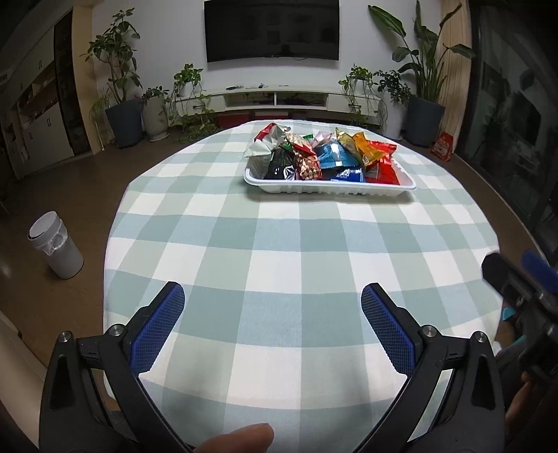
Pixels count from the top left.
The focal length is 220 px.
distance camera to the spot at pixel 429,148 ... 179 cm
more remote of the spot at pixel 92,230 and the spot at pixel 333,109 ... The spot at pixel 333,109
nearest pick (the spot at pixel 156,112, the spot at pixel 210,277) ... The spot at pixel 210,277
the spot at pixel 126,93 distance from lens ... 167 cm
measured depth of the spot at pixel 309,354 ... 15 cm
Euclidean the spot at pixel 429,148–the spot at pixel 210,277 ... 252 cm
